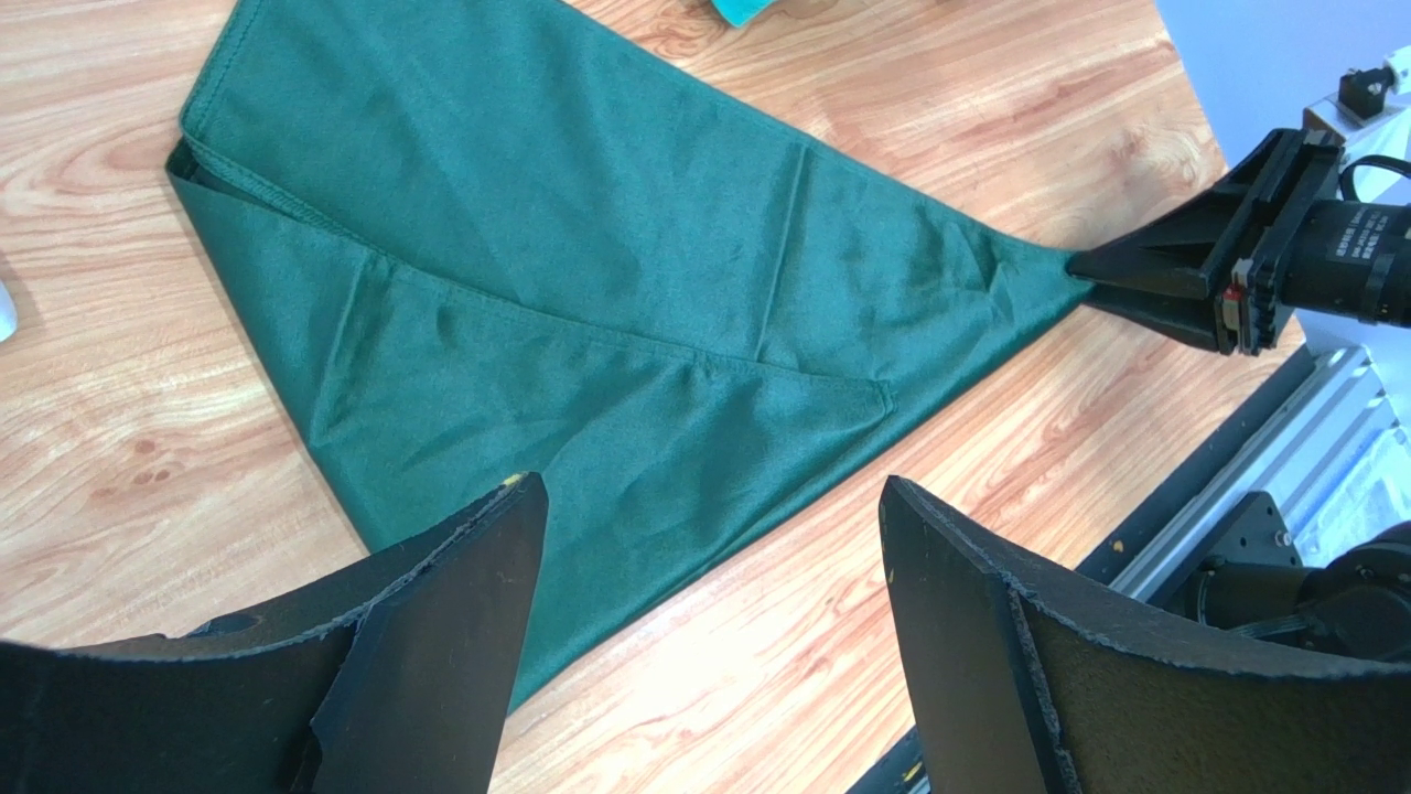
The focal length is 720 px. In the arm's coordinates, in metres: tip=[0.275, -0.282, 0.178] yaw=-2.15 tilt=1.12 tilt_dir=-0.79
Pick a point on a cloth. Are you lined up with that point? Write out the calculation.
Cloth: pixel (575, 282)
Spot straight below the gripper: (552, 521)
Gap right in the image ≈ 0.003 m
Gap up in the image ≈ 0.103 m
Image right, in the arm's axes = (cos(yaw), sin(yaw)) = (cos(-2.15), sin(-2.15)) = (-0.547, -0.837)
Image up, in the arm's axes = (-sin(yaw), cos(yaw)) = (0.837, -0.547)
Move = gap right × image right + gap up × image up = 0.003 × (-0.547, -0.837) + 0.103 × (0.837, -0.547) = (0.085, -0.059) m
Goal = tip + move = (0.275, -0.282) + (0.085, -0.059) = (0.360, -0.341) m
Length of the move = √(0.085² + (-0.059)²) = 0.103 m
Lined up (within 0.02 m)? 0.103 ≥ 0.02, so no
